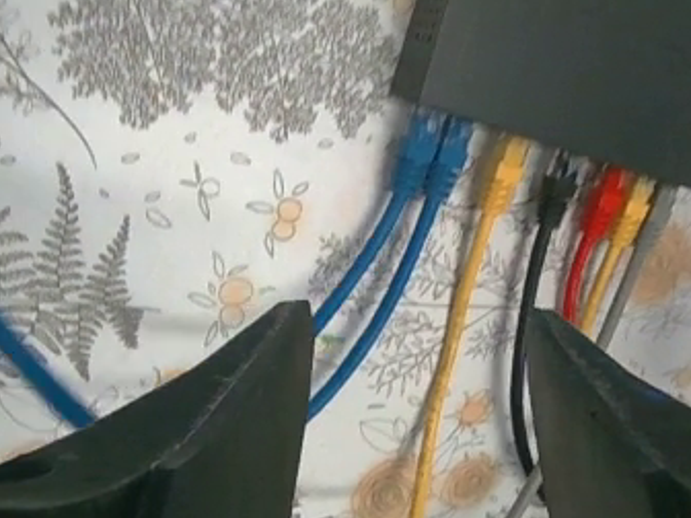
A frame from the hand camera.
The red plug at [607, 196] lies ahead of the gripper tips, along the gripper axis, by 0.159m.
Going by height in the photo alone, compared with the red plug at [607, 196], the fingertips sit lower.
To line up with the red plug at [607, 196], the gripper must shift right.
